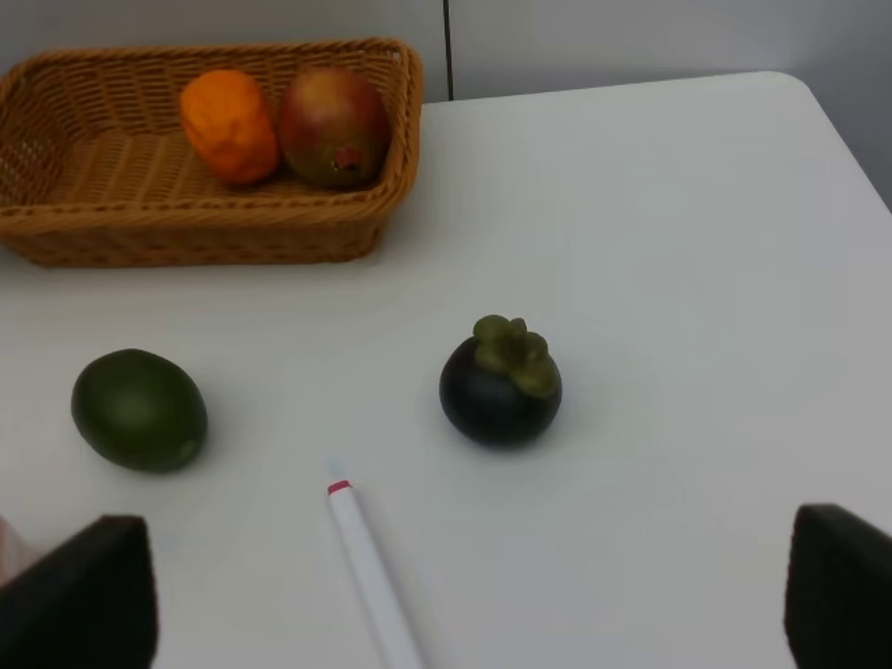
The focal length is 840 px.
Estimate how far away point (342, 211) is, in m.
0.480
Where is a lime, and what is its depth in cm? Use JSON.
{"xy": [141, 407], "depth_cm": 40.6}
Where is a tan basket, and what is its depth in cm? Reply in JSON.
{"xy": [209, 232], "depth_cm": 50.3}
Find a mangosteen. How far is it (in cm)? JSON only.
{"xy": [502, 383], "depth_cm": 40.3}
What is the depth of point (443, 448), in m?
0.440
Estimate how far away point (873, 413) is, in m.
0.438
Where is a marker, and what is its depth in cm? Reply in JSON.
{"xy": [371, 556], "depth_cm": 38.7}
